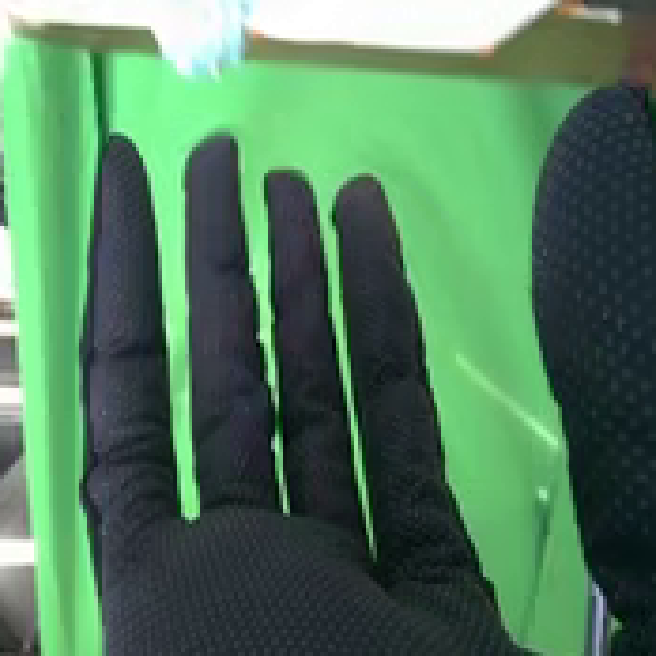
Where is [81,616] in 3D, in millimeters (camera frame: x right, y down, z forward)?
(-726, 477, 1212)

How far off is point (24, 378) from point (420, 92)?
3.947ft

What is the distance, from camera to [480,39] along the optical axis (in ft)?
0.872

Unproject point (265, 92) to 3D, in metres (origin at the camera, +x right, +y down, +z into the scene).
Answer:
(-0.168, -0.355, 1.113)

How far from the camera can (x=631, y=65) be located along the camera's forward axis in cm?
29.7

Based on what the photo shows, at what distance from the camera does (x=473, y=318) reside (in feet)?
4.061

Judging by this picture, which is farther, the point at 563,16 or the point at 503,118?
the point at 503,118

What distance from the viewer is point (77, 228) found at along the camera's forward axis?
3.739 ft

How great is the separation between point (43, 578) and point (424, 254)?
1219mm

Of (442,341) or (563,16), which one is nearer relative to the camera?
(563,16)

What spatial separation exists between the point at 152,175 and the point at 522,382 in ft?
3.621

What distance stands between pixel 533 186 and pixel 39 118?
1373 millimetres

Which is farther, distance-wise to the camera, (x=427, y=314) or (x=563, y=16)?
(x=427, y=314)

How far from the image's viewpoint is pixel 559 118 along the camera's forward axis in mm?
1214

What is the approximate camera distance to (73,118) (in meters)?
1.111

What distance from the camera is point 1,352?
11.765 feet

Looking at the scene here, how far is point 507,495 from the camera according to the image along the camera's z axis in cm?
131.4

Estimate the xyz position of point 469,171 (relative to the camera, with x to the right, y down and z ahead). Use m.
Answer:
(0.384, -0.243, 1.190)

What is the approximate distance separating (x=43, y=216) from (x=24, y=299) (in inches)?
5.78

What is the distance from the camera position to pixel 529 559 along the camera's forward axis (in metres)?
1.343

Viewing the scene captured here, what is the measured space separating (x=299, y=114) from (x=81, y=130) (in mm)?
612
